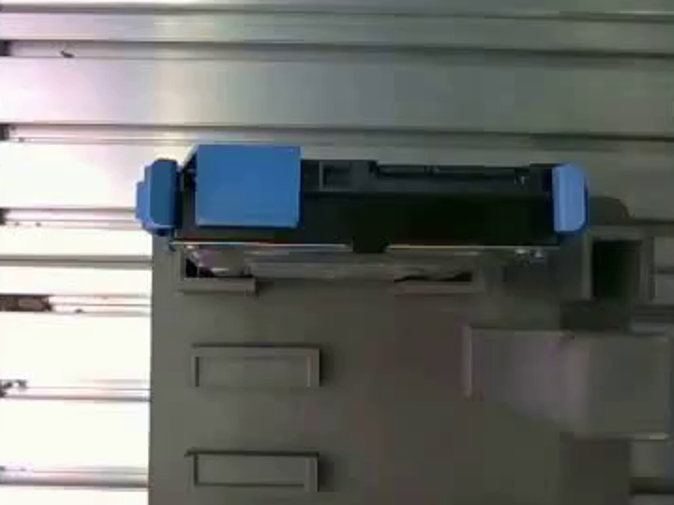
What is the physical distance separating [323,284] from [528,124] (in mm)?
122

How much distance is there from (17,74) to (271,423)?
0.199 metres

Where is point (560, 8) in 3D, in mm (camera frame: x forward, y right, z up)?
(364, 104, 114)

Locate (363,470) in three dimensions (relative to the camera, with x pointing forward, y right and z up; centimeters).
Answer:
(33.0, 1.1, -9.7)

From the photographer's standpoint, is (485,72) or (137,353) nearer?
(137,353)

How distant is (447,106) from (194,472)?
20.2 cm

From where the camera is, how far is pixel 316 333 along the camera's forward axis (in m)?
0.332

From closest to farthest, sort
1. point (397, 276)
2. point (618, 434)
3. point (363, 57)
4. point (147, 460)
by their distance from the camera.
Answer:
1. point (618, 434)
2. point (397, 276)
3. point (147, 460)
4. point (363, 57)

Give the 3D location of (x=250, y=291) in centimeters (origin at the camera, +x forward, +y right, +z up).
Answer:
(32.8, -3.8, -1.8)

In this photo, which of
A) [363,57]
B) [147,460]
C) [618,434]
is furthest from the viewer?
[363,57]

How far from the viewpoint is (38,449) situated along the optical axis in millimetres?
325

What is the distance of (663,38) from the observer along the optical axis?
367mm

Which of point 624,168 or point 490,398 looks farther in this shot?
point 624,168

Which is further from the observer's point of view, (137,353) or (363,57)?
(363,57)

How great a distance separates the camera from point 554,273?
1.085ft

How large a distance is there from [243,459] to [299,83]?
17.3 centimetres

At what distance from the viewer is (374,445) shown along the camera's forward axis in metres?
0.331

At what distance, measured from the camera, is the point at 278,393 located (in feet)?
1.075

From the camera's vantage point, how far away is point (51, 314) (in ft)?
1.087

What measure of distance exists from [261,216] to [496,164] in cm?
20.1

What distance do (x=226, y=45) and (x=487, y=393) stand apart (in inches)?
7.73

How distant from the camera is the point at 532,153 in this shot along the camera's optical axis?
1.173ft

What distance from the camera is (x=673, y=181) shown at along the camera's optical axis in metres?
0.362
